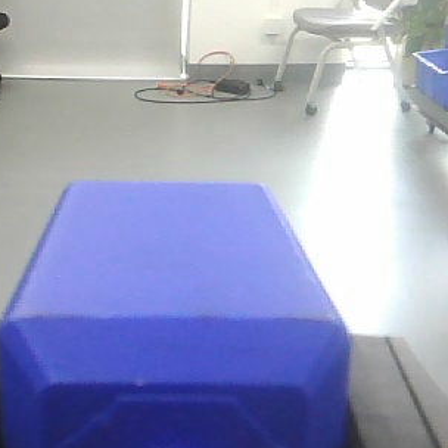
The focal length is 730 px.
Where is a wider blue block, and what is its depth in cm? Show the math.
Location: (174, 344)
Edges: (2, 392), (347, 392)
Apparent size = 347 - 2 = 345 px
Real size: about 4.1 cm
Distance from the camera = focal length * real size / apparent size = 730 * 4.1 / 345 = 8.7 cm
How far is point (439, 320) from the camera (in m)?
1.96
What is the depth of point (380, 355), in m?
0.10
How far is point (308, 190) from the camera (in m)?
2.69
